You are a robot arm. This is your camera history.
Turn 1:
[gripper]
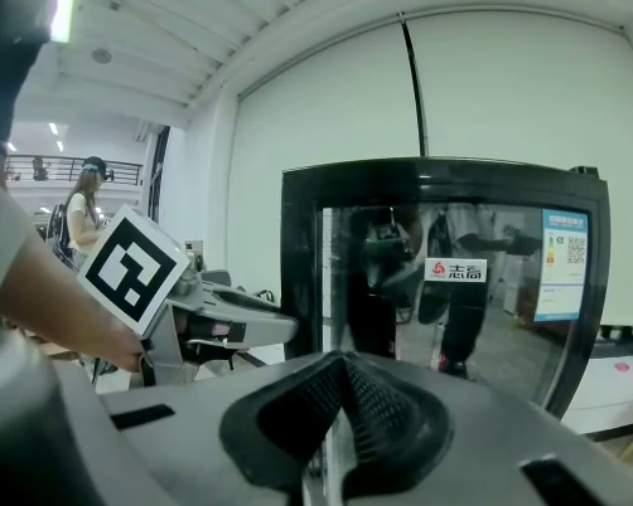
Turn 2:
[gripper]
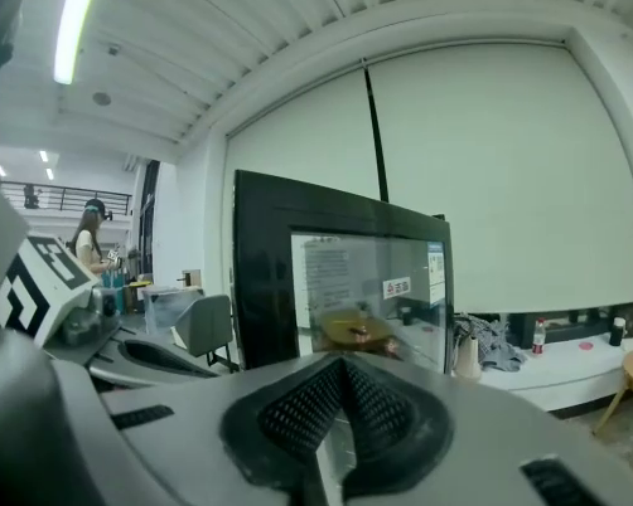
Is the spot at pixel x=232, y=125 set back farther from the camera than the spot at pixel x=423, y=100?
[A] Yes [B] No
A

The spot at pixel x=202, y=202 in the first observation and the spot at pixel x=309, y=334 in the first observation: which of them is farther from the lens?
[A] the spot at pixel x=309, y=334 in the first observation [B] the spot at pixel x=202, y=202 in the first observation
B

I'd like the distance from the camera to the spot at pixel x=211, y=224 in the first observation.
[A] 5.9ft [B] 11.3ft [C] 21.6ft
A

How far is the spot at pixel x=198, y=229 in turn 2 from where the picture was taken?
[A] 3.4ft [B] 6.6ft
B

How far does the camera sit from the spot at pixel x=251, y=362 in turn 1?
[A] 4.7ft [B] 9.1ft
A

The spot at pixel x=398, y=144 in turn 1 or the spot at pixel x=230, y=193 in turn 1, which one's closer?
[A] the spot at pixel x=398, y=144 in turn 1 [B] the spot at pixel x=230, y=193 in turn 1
A

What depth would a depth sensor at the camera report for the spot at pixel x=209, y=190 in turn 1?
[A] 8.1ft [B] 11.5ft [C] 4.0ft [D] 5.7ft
D

